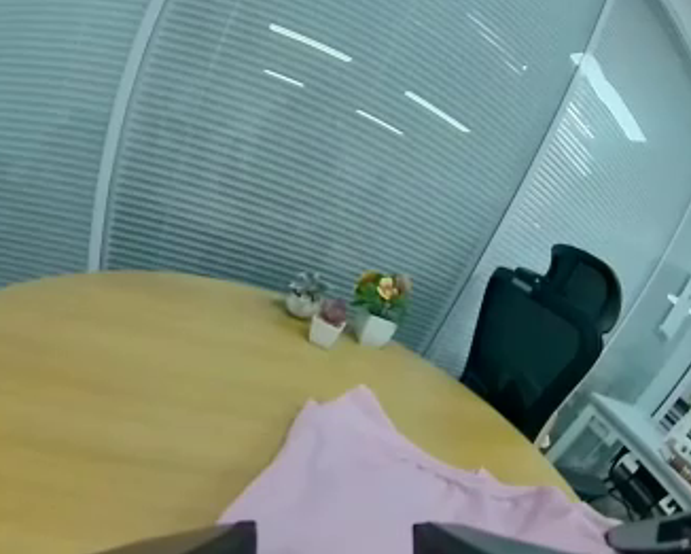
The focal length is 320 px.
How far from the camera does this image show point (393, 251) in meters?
0.983

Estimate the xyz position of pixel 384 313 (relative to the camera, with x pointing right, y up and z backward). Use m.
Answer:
(0.077, -0.069, -0.627)

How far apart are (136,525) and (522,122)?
48.37 inches

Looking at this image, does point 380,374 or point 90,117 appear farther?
point 90,117

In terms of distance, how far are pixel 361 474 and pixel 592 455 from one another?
276.7 centimetres

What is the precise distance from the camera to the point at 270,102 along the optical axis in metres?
0.771

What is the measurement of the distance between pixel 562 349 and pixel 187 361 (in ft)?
2.492

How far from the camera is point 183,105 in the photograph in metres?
0.716

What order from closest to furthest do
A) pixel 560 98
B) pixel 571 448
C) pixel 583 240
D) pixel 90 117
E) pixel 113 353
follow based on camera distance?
pixel 113 353 → pixel 90 117 → pixel 560 98 → pixel 583 240 → pixel 571 448

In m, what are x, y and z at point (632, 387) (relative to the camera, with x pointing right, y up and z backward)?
(2.126, -0.668, -1.791)

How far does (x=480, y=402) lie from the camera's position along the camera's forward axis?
0.616 meters

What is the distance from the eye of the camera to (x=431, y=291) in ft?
3.504

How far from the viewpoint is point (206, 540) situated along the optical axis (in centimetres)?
6.2

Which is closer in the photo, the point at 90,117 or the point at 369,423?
the point at 369,423

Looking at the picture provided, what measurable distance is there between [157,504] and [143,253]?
772mm

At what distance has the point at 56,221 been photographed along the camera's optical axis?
0.675 m

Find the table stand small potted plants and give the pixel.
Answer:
(384, 296)

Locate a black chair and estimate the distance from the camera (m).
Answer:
[545, 334], 0.724 m

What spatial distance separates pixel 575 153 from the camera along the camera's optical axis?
0.995 m
